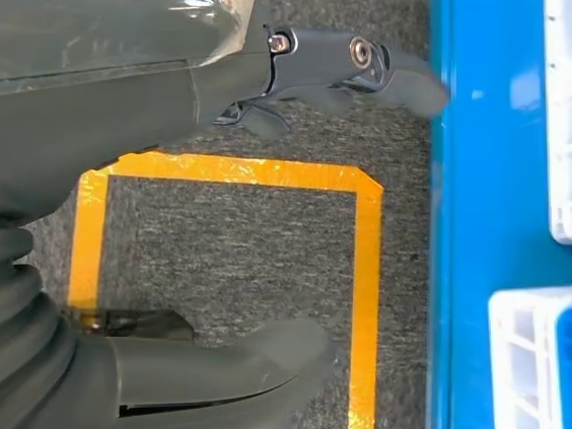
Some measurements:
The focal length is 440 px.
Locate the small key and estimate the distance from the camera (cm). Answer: This image doesn't seem to have a small key in it.
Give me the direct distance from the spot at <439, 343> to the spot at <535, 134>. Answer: Just about 19.4cm.
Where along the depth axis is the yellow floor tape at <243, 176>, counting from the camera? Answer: Roughly 51.2cm.
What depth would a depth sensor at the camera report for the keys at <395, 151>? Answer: This photo doesn't show any keys.
